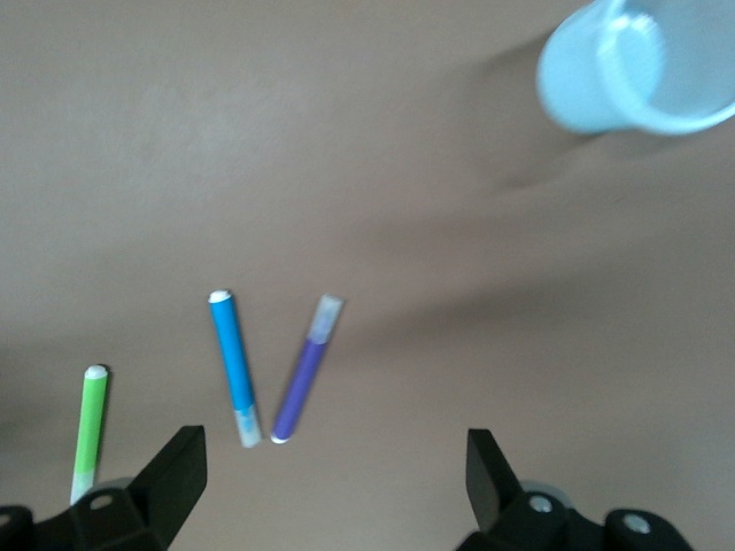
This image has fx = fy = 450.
Input: To get to the cup at 647,66, does the marker at 330,304 need to travel up or down in the frame?
A. up
B. down
Output: A.
Input: The cup at 647,66 is the destination. Which way should the marker at 330,304 be pushed: left or right?
A. right
B. left
Output: A.
